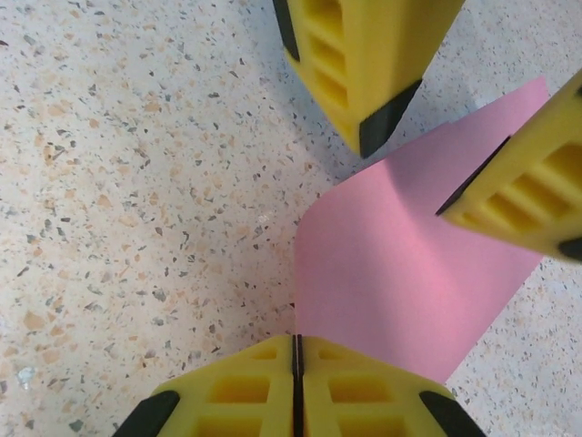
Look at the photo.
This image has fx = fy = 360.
between the point at (476, 67) and the point at (291, 147) which is further from camera The point at (476, 67).
What depth does the camera see the point at (39, 353) at (centimetres)? Approximately 9.5 cm.
Give me the range from the camera to the point at (426, 395). I need it in centimetres. Approximately 6.1 cm.
How much deeper does the point at (191, 60) sit in the image than the point at (105, 161) (centimetres)? Approximately 2.3 cm.
Need depth of the point at (510, 191) from the camera. I need it in centimetres. Approximately 7.2 cm.
How distant is the point at (191, 60) from the point at (39, 353) (centimetres)? Approximately 11.0 cm.
